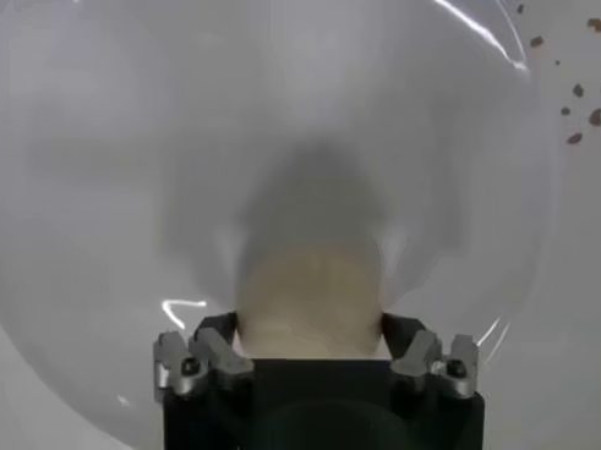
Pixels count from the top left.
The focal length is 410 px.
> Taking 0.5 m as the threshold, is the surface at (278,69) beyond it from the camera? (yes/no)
no
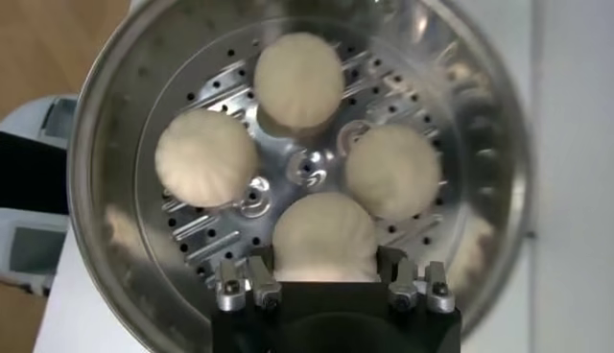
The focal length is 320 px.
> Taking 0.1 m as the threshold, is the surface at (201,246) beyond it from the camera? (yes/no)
yes
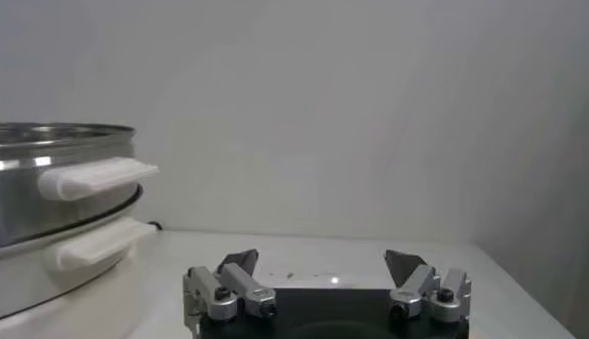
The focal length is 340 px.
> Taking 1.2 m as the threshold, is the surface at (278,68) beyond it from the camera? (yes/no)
no
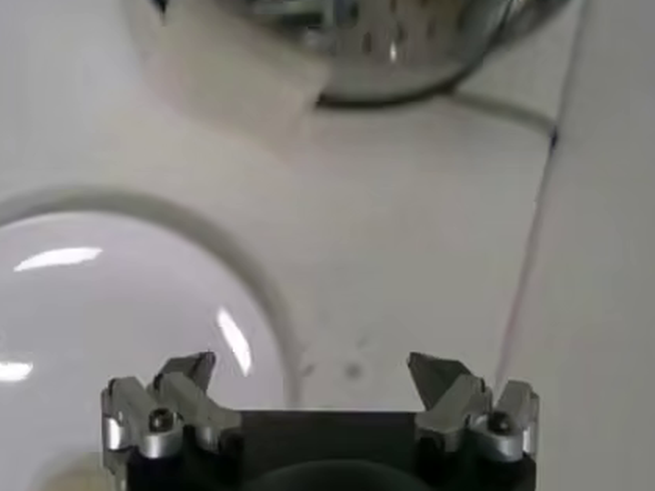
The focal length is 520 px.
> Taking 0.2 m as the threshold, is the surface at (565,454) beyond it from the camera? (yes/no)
yes
